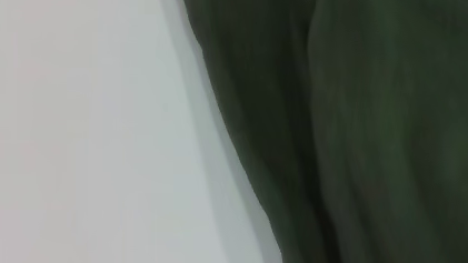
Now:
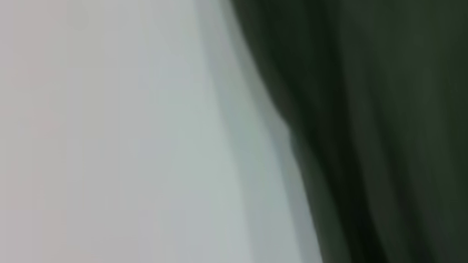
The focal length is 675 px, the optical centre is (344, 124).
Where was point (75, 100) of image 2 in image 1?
[109, 242]
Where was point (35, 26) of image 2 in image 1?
[75, 168]
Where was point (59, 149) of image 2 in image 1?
out of view
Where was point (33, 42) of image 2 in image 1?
[73, 185]
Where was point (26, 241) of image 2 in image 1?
out of view
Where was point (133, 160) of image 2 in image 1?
out of view
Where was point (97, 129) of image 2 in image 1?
out of view
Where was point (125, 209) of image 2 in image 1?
out of view
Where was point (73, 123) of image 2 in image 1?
out of view
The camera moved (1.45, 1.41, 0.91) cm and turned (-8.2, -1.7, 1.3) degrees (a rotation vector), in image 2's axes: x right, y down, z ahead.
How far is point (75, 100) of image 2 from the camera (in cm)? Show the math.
Match in image 1: (109, 242)
Lens distortion: small
Corrected for the turn = (109, 242) rotated by (8.2, 1.7, -1.3) degrees = (136, 148)
Shift in x = 136 - 75 = 61 px
Pixels from centre = 136 - 344 = -208 px
Depth = (focal length · move right - pixels from centre · move ahead) / shift = (675 · 1.45 - (-208) · 0.91) / 61 = (978.75 - (-189.28)) / 61 = 1168.03 / 61 = 19.1 cm
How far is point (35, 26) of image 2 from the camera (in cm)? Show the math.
Match in image 1: (75, 168)
Lens distortion: small
Corrected for the turn = (75, 168) rotated by (8.2, 1.7, -1.3) degrees = (98, 77)
Shift in x = 98 - 35 = 63 px
Pixels from centre = 98 - 344 = -246 px
Depth = (focal length · move right - pixels from centre · move ahead) / shift = (675 · 1.45 - (-246) · 0.91) / 63 = (978.75 - (-223.86)) / 63 = 1202.61 / 63 = 19.1 cm
